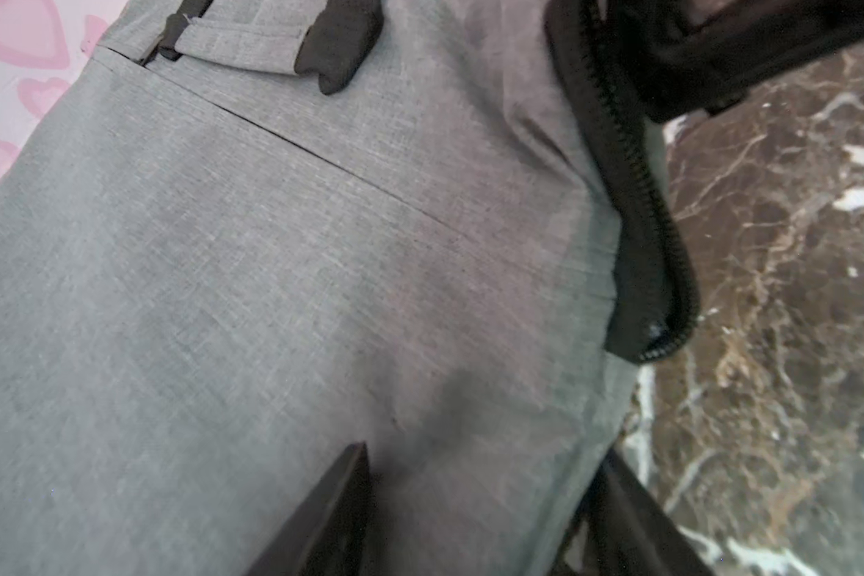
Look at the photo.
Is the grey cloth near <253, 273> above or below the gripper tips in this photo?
above
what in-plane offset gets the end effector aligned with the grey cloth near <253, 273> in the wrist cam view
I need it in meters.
0.067 metres to the left / 0.023 metres up
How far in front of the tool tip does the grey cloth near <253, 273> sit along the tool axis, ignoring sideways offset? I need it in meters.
0.042 metres
